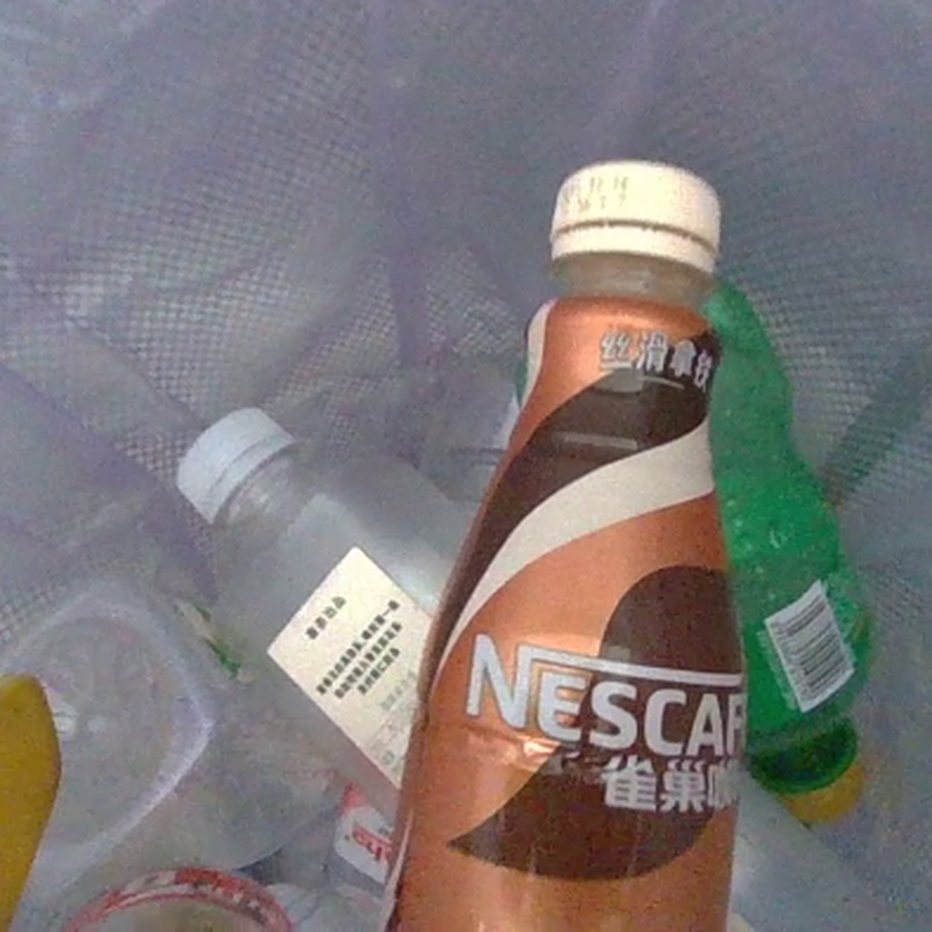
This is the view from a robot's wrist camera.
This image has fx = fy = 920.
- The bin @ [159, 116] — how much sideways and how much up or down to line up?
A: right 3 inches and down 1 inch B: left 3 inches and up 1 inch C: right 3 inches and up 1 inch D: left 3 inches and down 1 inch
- B
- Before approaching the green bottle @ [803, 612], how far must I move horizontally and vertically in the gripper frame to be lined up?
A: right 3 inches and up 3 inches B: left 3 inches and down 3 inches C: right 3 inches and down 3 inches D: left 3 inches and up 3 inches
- C
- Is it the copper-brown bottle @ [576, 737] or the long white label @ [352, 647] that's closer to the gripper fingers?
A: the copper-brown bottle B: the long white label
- A
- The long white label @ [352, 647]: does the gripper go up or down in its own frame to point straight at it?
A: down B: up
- A
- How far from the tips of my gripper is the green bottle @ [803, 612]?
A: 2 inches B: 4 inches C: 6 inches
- C
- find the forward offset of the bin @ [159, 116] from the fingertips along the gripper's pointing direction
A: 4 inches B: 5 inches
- B
